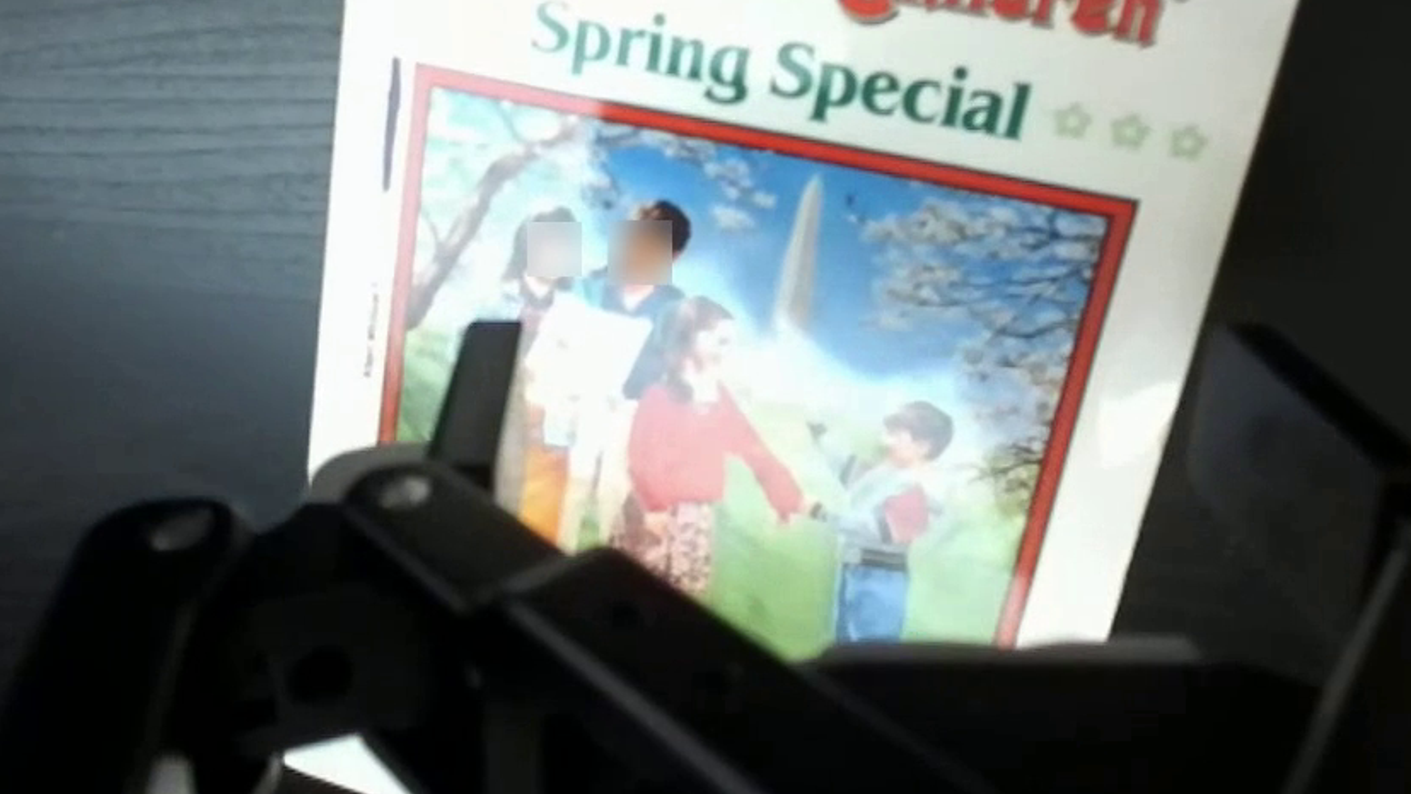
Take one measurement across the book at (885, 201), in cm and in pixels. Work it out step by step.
True size ≈ 14.1 cm
Edge pixels: (337, 128), (1220, 247)
Apparent size = √((1220 - 337)² + (247 - 128)²) = 891 px
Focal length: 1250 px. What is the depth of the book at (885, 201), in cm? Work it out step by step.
Depth = focal length · true size / apparent size = 1250 · 14.1 / 891 = 19.8 cm
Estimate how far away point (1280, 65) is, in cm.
18.0
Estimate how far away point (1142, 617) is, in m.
0.208
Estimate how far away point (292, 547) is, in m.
0.114
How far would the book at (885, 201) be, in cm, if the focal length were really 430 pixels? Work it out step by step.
Depth = focal length · true size / apparent size = 430 · 14.1 / 891 = 6.8 cm
